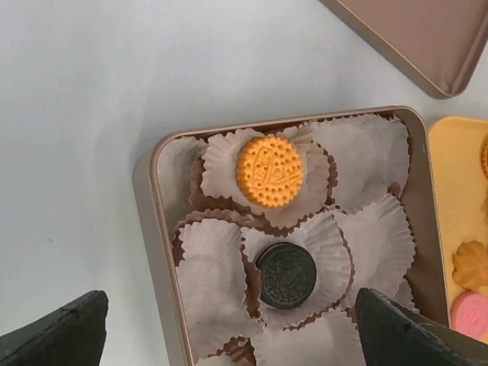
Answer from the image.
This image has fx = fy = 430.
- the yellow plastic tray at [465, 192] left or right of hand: Right.
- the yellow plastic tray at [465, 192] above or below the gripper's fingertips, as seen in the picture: Above.
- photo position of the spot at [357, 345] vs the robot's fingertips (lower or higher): Lower.
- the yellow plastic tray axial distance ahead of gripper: 187 mm.
